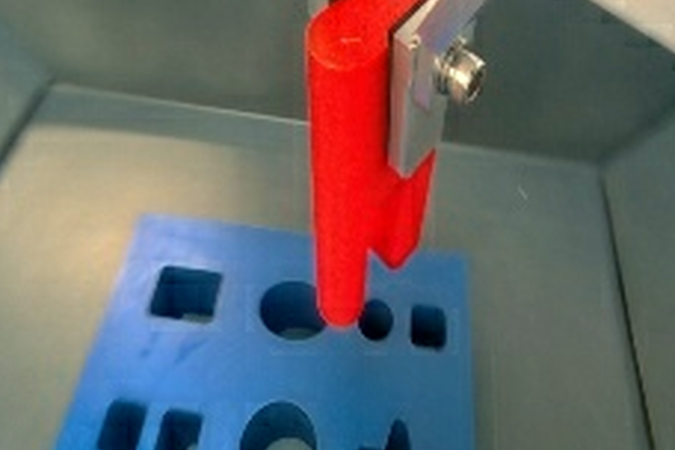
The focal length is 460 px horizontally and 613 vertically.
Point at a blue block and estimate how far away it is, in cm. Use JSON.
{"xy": [211, 356], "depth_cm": 27.6}
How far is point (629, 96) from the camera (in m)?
0.38
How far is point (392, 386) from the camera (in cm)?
27.1
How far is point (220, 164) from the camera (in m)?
0.41
